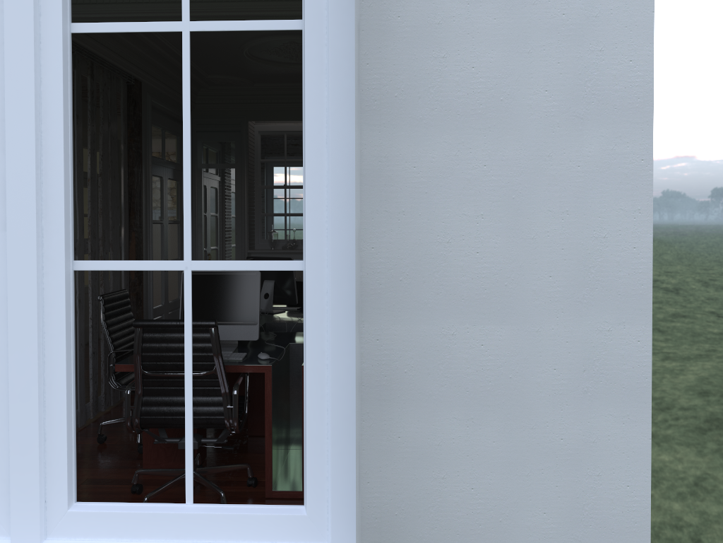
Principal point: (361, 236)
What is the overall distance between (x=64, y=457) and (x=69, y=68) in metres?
0.89

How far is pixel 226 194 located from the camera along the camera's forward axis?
8.59 m

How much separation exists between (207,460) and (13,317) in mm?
2844

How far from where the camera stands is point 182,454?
382cm

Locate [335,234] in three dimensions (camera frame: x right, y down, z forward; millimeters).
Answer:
(-59, -5, 1389)

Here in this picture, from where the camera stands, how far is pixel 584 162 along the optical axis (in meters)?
1.50

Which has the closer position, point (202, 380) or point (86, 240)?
point (202, 380)

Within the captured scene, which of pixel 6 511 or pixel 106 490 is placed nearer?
pixel 6 511

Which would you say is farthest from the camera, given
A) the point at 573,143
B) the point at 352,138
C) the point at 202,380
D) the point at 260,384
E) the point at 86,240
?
the point at 86,240

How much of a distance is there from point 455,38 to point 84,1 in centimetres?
317

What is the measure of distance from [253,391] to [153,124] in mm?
2992

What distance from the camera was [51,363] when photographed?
1434 millimetres

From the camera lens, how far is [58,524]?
144cm

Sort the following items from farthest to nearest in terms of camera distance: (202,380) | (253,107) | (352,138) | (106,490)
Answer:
(253,107)
(106,490)
(202,380)
(352,138)

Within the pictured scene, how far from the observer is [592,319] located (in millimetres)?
1504

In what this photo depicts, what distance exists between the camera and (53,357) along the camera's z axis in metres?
1.43

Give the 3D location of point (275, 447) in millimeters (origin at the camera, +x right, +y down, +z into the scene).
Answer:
(-482, 1182, 3511)

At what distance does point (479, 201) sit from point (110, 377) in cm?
348

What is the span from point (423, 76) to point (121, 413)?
4395 millimetres

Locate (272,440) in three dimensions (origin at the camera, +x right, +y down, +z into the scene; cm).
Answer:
(-49, 111, 342)

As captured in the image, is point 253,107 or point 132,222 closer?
point 132,222

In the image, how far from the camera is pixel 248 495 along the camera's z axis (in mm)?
3464

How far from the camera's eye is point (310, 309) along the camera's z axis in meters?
1.41
